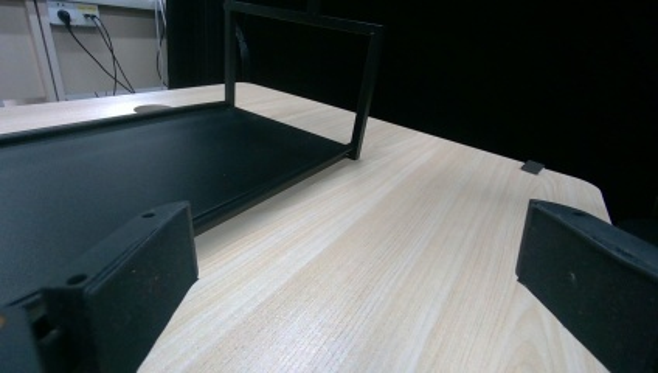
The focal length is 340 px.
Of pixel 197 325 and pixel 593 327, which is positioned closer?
pixel 593 327

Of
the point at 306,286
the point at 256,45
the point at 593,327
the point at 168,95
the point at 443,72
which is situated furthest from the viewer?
the point at 256,45

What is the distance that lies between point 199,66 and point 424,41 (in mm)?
893

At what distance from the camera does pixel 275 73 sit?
1.310 m

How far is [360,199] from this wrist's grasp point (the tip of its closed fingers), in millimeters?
169

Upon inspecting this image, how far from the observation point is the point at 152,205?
217 mm

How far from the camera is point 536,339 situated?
0.559 ft

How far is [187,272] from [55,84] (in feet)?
5.365

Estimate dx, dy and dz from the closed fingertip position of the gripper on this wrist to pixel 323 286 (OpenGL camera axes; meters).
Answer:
(-0.013, -0.048, -0.071)

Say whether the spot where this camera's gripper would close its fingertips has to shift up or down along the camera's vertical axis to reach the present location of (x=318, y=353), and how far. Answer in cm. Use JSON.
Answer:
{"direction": "down", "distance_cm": 6.6}

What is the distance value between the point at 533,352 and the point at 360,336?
8.6 cm

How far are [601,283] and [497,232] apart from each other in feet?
0.702

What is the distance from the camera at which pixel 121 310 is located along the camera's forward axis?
63 mm

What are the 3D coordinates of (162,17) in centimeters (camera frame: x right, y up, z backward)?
(-74.2, 75.5, -149.9)

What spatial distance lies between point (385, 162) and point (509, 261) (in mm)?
168

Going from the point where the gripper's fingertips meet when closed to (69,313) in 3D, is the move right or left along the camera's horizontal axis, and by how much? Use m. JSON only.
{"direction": "left", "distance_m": 0.053}

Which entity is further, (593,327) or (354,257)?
(354,257)

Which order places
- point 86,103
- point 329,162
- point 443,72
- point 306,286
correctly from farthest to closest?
point 443,72 > point 86,103 > point 329,162 > point 306,286

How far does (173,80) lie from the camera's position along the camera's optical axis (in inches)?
53.79

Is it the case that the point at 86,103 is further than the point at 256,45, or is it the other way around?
the point at 256,45

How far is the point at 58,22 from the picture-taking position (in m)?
1.235

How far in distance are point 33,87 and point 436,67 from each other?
57.65 inches

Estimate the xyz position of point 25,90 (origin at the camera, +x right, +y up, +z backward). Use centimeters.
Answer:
(-112.7, 35.5, -124.7)

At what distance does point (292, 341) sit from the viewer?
0.150 metres

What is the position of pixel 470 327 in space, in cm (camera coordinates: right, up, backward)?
(7.4, -7.2, -17.2)

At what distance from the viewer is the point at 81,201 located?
0.693 feet

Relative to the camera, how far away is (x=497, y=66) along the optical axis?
3.036 ft
